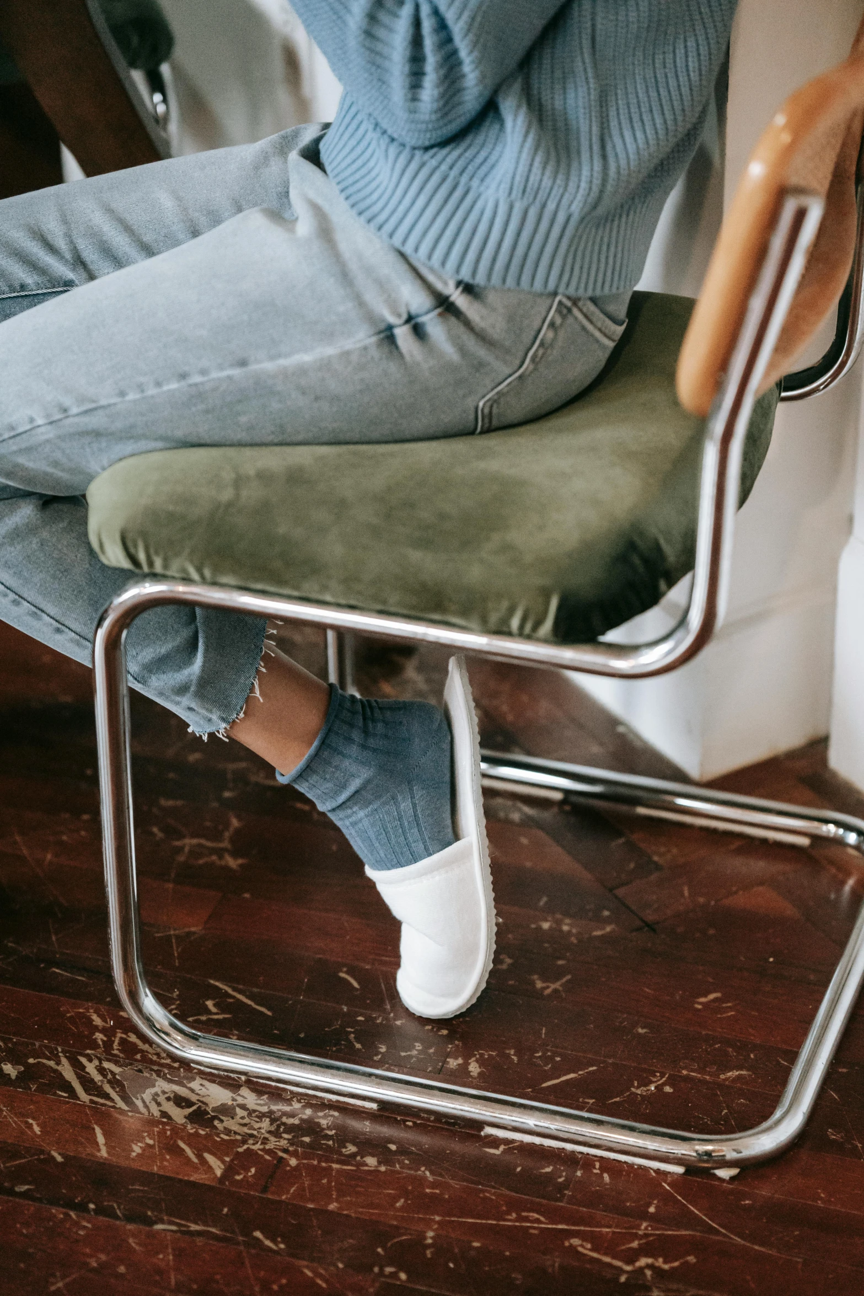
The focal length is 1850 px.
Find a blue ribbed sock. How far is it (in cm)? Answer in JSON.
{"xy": [382, 778], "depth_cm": 130.1}
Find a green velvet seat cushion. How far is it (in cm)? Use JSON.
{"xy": [450, 505], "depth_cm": 107.9}
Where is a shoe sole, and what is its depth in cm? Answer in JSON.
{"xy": [472, 813], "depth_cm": 131.9}
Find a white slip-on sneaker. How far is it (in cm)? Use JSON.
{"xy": [447, 885], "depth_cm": 130.3}
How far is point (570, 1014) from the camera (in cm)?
136.6
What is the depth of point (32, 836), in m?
1.568
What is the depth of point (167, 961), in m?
1.427
